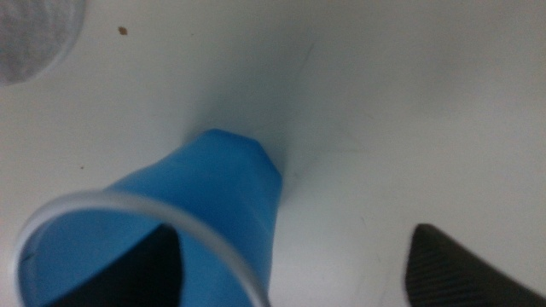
**Question:** sideways and vertical correction to aim the gripper at the cup at (205, 222) in inches? Answer in a sentence.
**Answer:** In its own frame, the gripper should go toward the cup at (205, 222) by 1.0 inches to the left and 0.5 inches up.

**Question:** Checking: how far is the cup at (205, 222) from my camera right now in inches? Answer in a sentence.
**Answer:** The distance between the lens and the cup at (205, 222) is 4.6 inches.

